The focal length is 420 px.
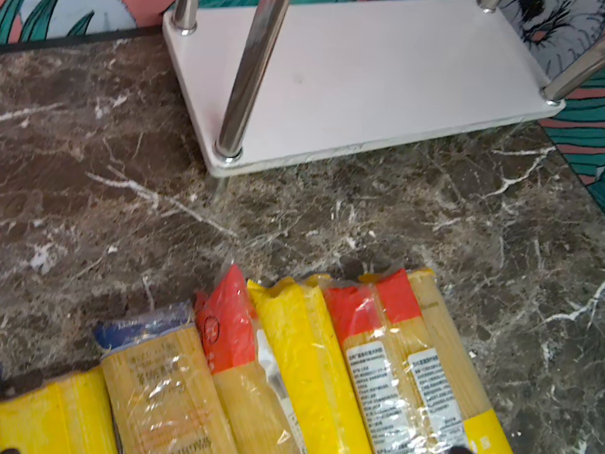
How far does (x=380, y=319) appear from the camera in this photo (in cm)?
41.3

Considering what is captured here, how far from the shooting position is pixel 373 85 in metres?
0.52

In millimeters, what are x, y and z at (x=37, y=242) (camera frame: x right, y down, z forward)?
(-253, 14, 362)

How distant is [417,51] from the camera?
571mm

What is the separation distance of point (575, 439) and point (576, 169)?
0.42m

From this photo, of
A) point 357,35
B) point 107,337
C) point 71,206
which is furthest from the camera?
point 357,35

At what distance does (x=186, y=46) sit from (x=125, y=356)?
30.8cm

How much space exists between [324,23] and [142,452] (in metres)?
0.48

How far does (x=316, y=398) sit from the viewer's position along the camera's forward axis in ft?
1.24

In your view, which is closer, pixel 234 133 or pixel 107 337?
pixel 107 337

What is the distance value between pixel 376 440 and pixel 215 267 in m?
0.21

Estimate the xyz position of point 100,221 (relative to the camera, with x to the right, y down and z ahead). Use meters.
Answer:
(-0.204, -0.005, 0.394)

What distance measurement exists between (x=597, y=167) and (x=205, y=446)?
71.1 cm

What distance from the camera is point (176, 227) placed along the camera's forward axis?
0.42m

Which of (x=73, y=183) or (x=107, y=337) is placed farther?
(x=73, y=183)

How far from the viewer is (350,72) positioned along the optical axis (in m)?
0.51

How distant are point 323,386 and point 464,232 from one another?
278 millimetres

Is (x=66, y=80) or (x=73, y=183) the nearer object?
(x=73, y=183)

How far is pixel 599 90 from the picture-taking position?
0.71 meters

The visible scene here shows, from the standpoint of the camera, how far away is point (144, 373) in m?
0.30

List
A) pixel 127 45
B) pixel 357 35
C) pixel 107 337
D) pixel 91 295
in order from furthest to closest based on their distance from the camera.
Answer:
pixel 357 35 → pixel 127 45 → pixel 91 295 → pixel 107 337

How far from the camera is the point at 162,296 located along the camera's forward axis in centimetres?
38.8

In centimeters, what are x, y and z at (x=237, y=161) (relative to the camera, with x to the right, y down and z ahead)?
(-6.6, -6.0, 40.3)
